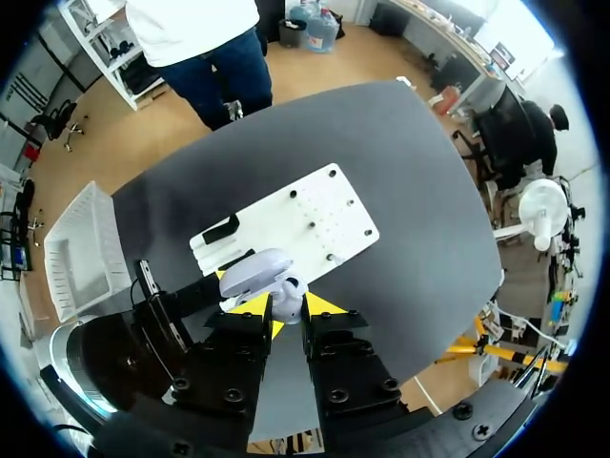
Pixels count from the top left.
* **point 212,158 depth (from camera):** 35.5 centimetres.
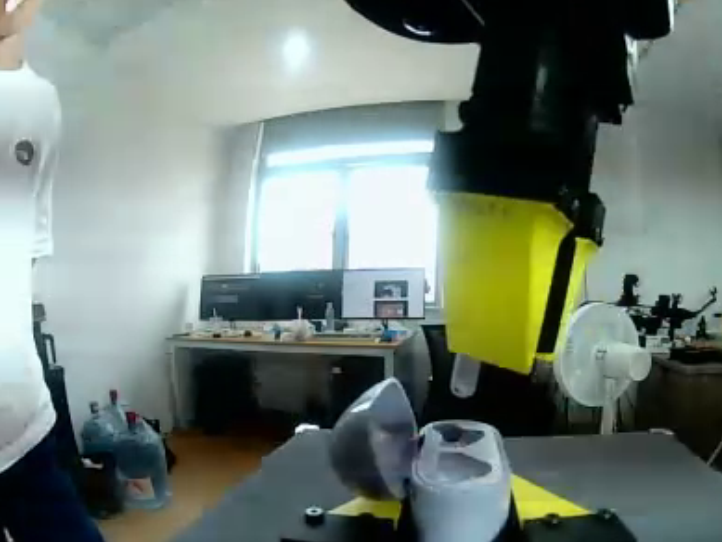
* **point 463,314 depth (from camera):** 8.4 centimetres.
